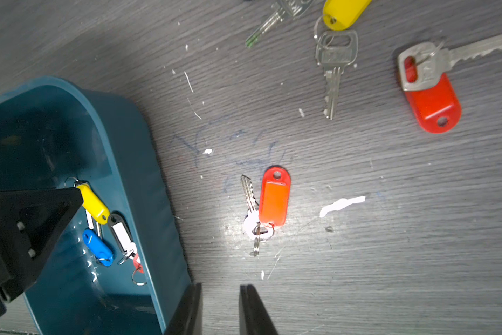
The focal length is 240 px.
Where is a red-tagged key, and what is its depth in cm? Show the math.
Position in the image: (274, 197)
Endpoints: (270, 224), (279, 166)
Apparent size = √((279 - 270)² + (224 - 166)²) = 59 px
Physical size ≈ 4.6 cm
Distance = focal length × physical size / apparent size = 240 × 4.6 / 59 = 18.7 cm
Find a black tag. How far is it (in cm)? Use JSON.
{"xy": [121, 234], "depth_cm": 25.2}
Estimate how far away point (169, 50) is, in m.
0.198
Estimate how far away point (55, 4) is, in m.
0.228
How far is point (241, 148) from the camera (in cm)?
19.5
